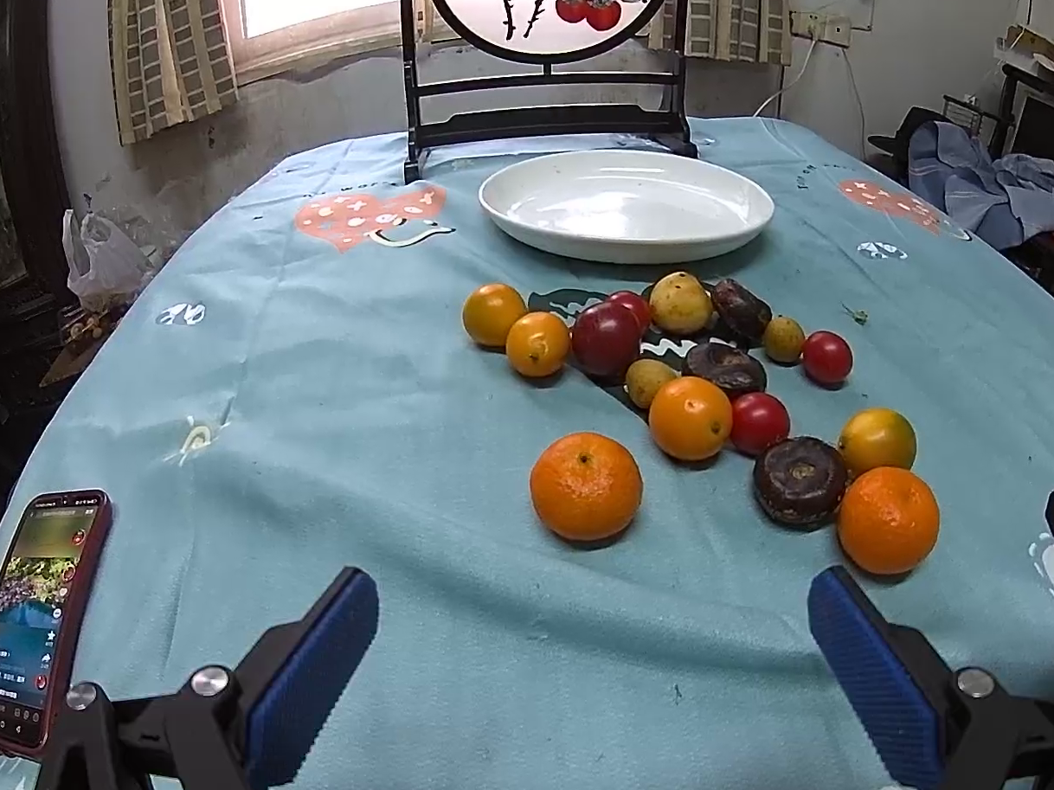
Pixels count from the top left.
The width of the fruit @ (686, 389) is 3.8 cm.
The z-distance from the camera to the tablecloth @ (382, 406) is 27.2 cm.
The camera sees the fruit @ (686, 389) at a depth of 23.4 cm.
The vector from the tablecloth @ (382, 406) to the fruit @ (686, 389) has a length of 16.0 cm.
